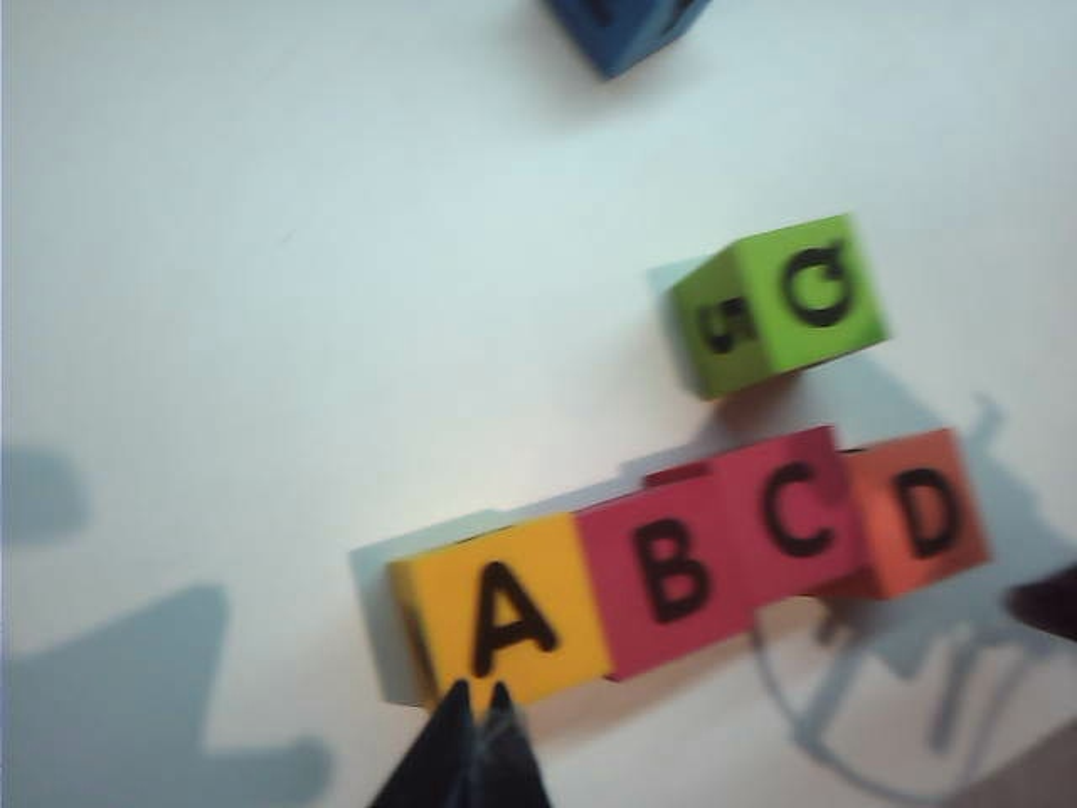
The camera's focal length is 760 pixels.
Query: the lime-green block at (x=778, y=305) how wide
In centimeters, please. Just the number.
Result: 4.9
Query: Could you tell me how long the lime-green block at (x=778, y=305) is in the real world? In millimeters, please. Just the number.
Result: 76
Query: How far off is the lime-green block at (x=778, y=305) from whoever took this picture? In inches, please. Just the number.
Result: 10.5
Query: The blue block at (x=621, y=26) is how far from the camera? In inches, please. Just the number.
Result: 11.5
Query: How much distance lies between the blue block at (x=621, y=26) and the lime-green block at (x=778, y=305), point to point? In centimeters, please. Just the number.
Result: 12.3
